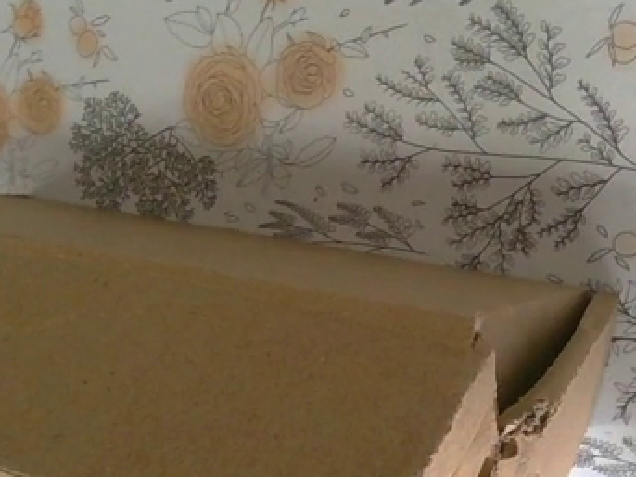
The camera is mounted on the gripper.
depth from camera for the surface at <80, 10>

34.2 cm.

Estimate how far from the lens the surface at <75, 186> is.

35.8 cm.

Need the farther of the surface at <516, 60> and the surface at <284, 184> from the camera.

The surface at <284, 184>.

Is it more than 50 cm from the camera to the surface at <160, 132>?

No.

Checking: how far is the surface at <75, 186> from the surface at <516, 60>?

21.7 cm.

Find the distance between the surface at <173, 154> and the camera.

32.8 cm.

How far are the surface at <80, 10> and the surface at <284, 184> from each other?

13.0 cm.

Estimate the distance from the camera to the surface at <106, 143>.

34.5 cm.

